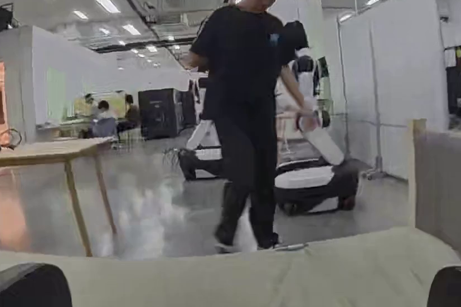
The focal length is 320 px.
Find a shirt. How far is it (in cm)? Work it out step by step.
Position in the image: (241, 45)
Edges: (233, 6), (252, 105)
Size in the image = sqrt((252 - 233)^2 + (105 - 6)^2) = 101 px
Real size ≈ 53.5 cm
Depth = focal length * real size / size in the image = 320 * 53.5 / 101 = 169.5 cm
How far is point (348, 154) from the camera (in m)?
4.039
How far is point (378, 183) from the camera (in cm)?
294.5
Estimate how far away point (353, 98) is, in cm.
373.3
